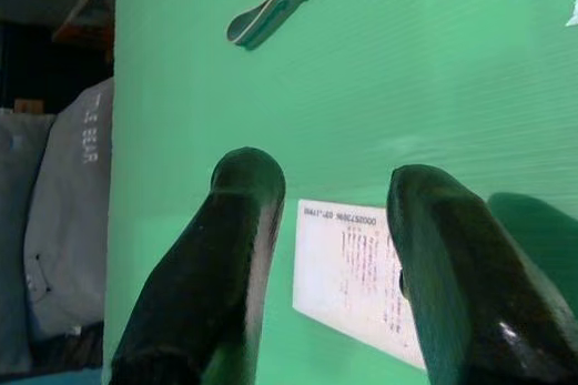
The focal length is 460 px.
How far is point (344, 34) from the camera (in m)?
0.199
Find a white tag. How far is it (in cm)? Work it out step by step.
Pixel: (346, 266)
Edge pixels: (358, 339), (365, 207)
Apparent span = √((365 - 358)² + (339 - 207)²) = 132 px
Real span ≈ 5.0 cm
Depth = focal length × real span / apparent span = 460 × 5.0 / 132 = 17.4 cm
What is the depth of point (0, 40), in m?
1.030
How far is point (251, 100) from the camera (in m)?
0.256
